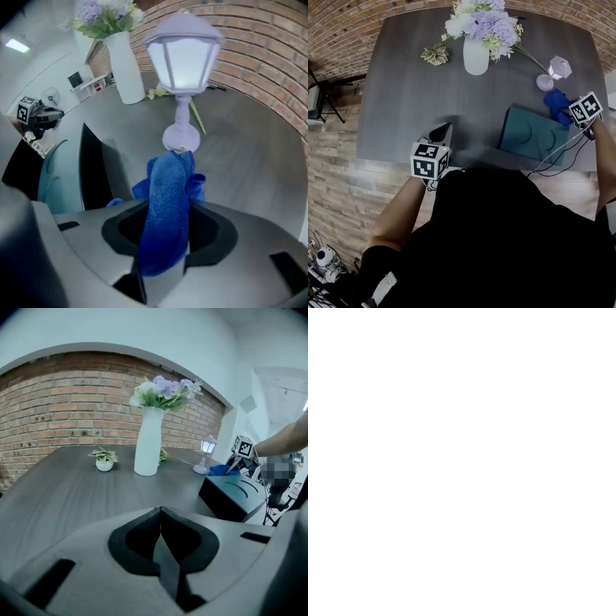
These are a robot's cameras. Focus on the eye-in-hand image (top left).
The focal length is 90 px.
farther one between point x=153, y=214 and point x=139, y=138 = Point x=139, y=138.
true distance point x=165, y=141 to the cloth near x=169, y=204 = 5.1 inches.
the cloth near x=169, y=204-to-point x=230, y=151 depth gap = 2.9 inches.
point x=228, y=175 camera depth = 4.9 inches.
point x=165, y=141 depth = 7.1 inches.
